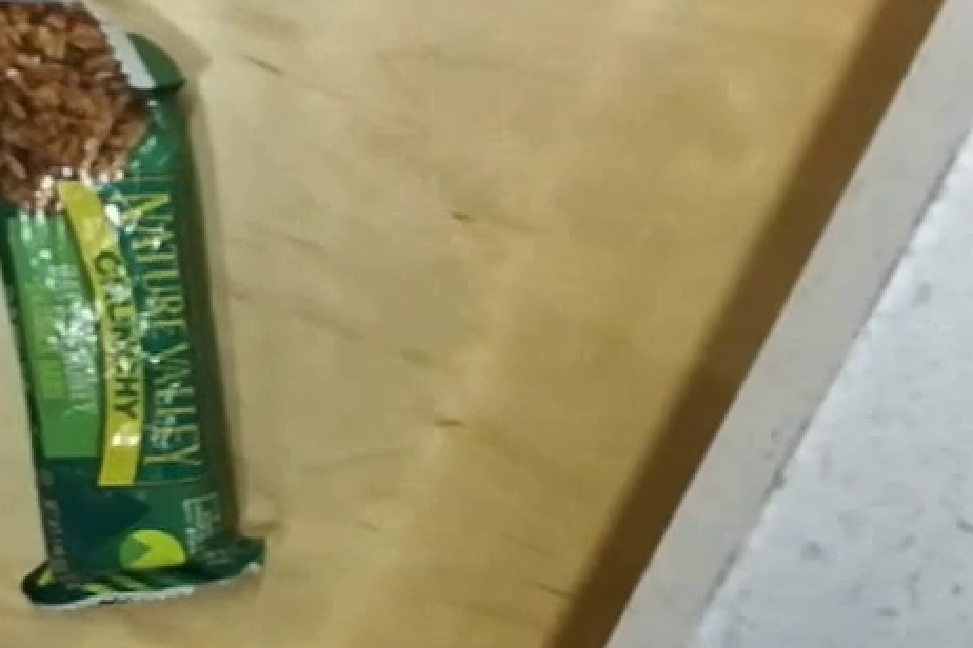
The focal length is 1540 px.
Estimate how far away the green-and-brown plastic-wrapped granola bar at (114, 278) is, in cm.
31.9
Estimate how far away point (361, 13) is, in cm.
33.1
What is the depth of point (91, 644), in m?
0.38
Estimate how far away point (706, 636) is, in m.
0.22
